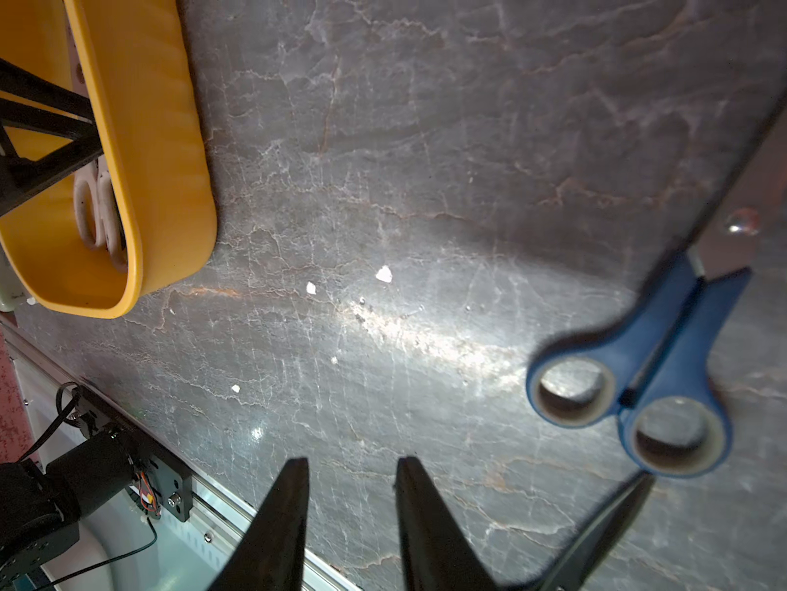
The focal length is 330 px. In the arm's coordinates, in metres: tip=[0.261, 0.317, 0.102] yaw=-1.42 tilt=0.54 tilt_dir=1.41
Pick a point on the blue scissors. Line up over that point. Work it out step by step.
Blue scissors: pixel (647, 368)
Spot straight below the gripper: (436, 348)
Gap right in the image ≈ 0.081 m
Gap up in the image ≈ 0.013 m (measured parallel to the ground, though from here the point appears below the landing spot)
Image right, in the arm's axes = (cos(yaw), sin(yaw)) = (cos(-1.42), sin(-1.42)) = (0.150, -0.989)
Image up, in the arm's axes = (-sin(yaw), cos(yaw)) = (0.989, 0.150)
Move = gap right · image right + gap up · image up = 0.081 · (0.150, -0.989) + 0.013 · (0.989, 0.150) = (0.025, -0.078) m
New position = tip + move = (0.261, 0.317) + (0.025, -0.078) = (0.286, 0.239) m
Distance to move = √(0.025² + (-0.078)²) = 0.082 m
Lined up before moving (within 0.02 m)? 0.082 ≥ 0.02, so no
